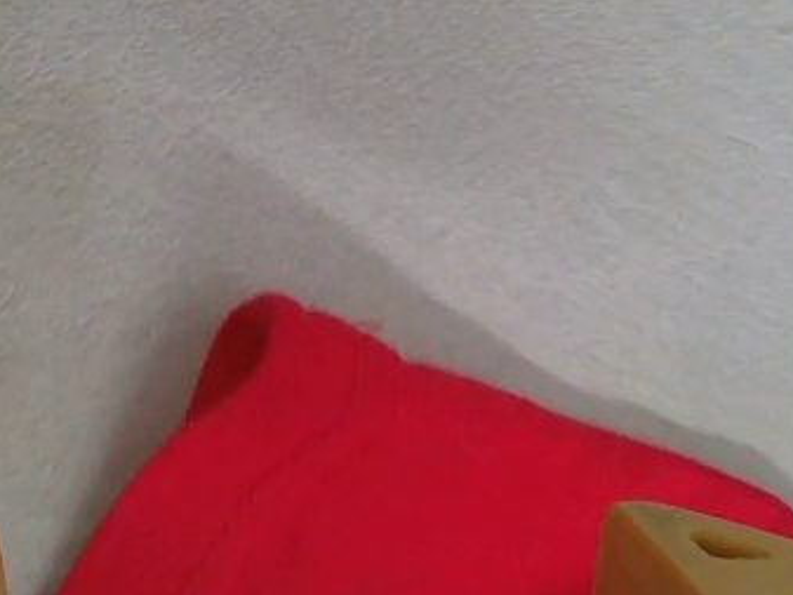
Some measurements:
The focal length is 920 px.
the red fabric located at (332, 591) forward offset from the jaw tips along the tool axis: 2.1cm.
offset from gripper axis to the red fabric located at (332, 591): Right: 0.6cm and down: 2.9cm.
